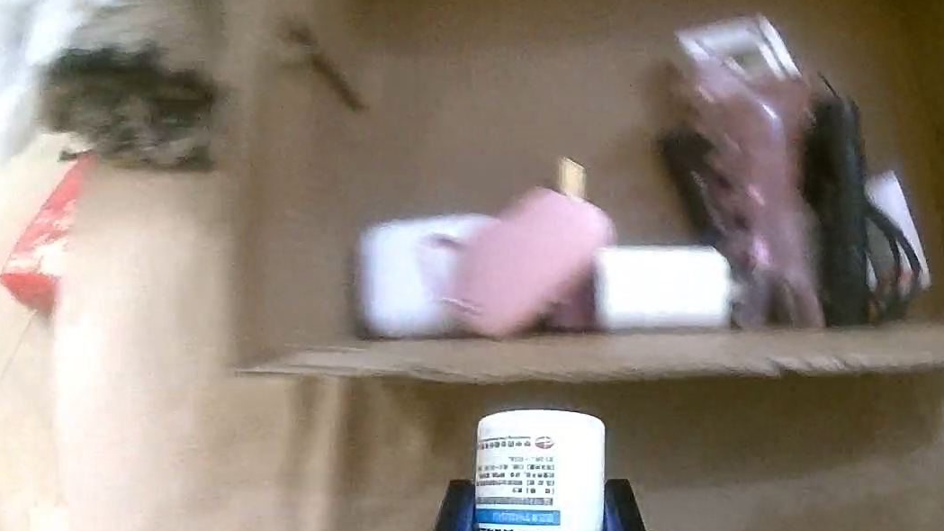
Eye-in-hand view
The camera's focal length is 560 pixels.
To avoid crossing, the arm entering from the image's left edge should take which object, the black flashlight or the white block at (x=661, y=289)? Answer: The white block
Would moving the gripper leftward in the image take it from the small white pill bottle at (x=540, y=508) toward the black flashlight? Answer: No
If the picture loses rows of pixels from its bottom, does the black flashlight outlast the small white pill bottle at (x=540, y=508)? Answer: Yes
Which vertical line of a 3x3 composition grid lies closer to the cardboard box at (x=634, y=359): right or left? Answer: Right
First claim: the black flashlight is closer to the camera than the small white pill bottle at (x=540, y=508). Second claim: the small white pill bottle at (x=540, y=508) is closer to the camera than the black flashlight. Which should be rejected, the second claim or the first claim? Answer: The first claim
